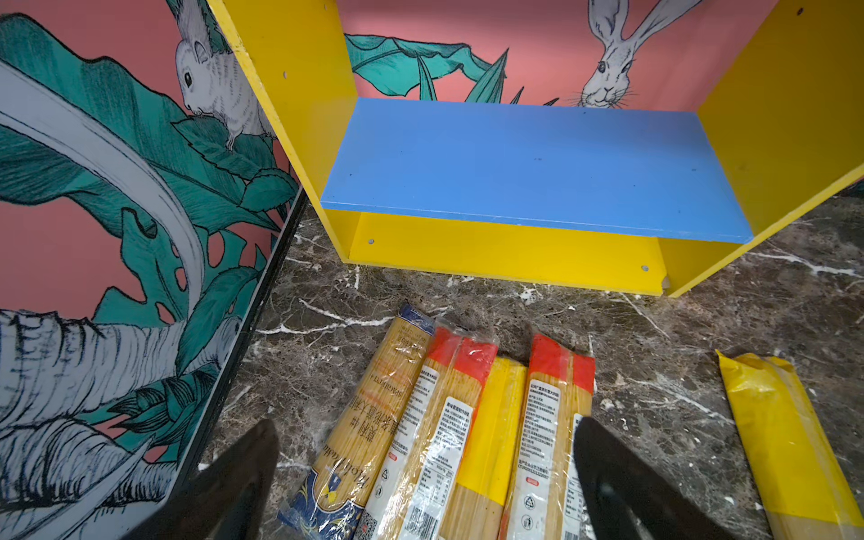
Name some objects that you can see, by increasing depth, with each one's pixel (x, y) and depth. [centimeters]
- yellow noodle package: [545, 502], 30.3 cm
- yellow noodle package: [474, 510], 30.8 cm
- yellow noodle package: [412, 491], 31.1 cm
- yellow noodle package: [329, 504], 31.6 cm
- yellow and blue shelf: [647, 202], 35.0 cm

